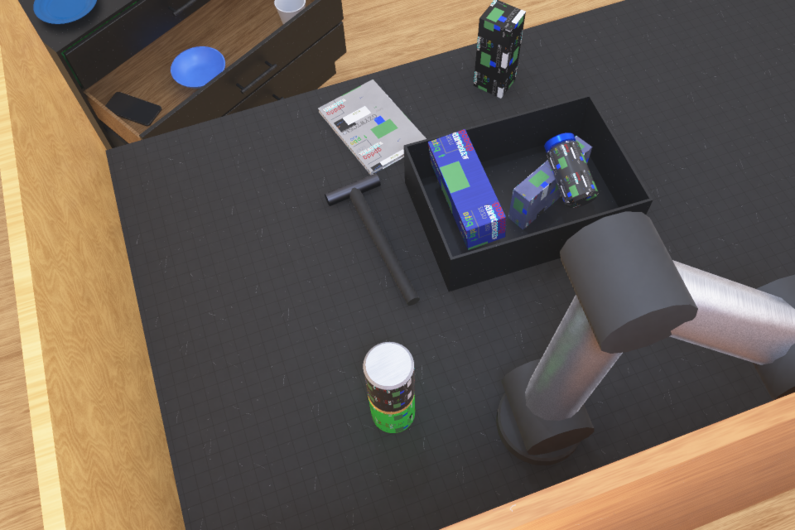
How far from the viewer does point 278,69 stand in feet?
6.795

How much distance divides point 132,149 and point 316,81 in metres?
0.921

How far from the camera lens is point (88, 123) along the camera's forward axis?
1.476 metres

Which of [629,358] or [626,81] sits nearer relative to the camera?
[629,358]

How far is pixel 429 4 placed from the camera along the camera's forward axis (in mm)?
2769

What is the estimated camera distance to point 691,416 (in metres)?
1.254

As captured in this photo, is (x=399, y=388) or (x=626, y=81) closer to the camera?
(x=399, y=388)

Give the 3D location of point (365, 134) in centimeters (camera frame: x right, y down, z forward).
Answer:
(-6.6, -27.0, 155.0)

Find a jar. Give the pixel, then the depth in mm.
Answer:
(570, 171), 1326 mm

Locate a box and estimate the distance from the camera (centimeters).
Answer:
[498,47], 148.7 centimeters

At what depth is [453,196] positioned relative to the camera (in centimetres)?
130.9

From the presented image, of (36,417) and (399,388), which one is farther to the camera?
(399,388)

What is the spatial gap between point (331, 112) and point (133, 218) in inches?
18.05

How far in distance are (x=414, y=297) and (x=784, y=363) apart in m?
0.645

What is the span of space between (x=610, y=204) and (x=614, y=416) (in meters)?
0.429

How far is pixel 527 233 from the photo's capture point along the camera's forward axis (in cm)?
143.3

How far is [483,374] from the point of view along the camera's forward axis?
130.0 centimetres

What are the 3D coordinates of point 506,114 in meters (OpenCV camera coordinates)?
(0.230, -0.318, 1.580)

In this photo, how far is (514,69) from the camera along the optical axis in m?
1.582
